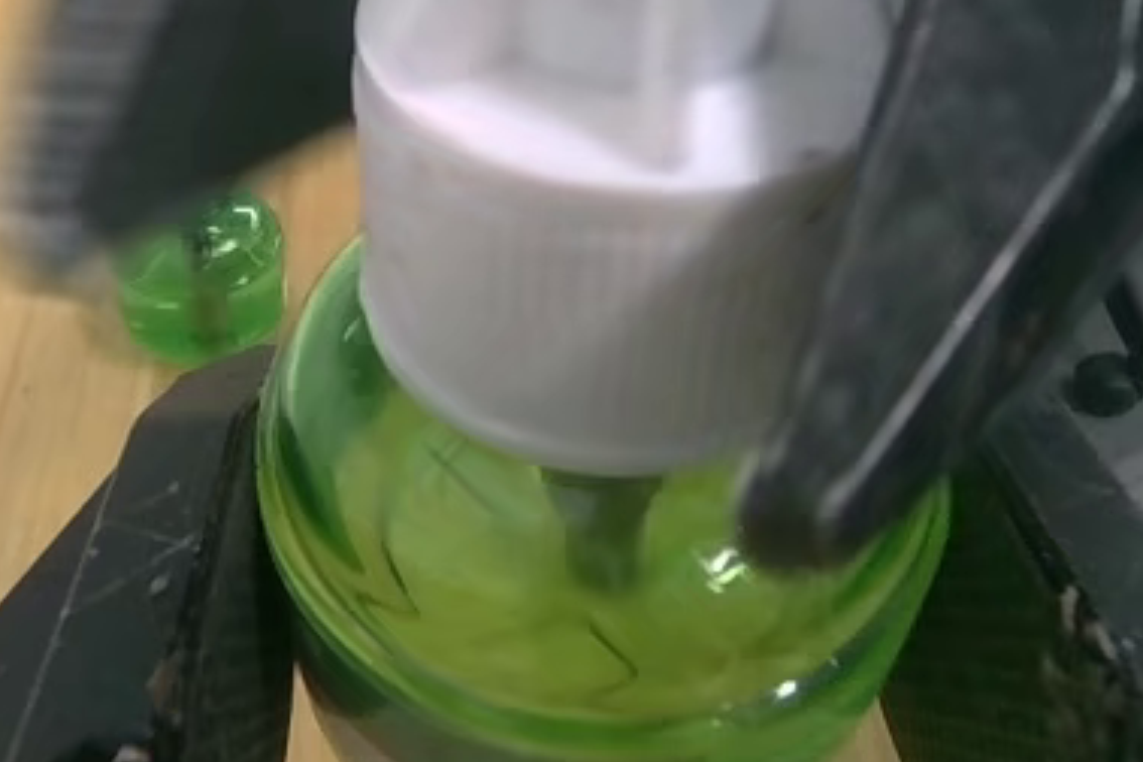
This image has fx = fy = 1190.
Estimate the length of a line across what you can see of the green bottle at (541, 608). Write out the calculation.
Actual span ~ 3.7 cm
Opposite edges: (260, 489), (845, 737)
Span in the image = sqrt((845 - 260)**2 + (737 - 489)**2) = 635 px
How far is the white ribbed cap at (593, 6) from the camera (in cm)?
5.5
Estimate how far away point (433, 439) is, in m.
0.06
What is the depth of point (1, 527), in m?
0.30
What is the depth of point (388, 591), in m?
0.06
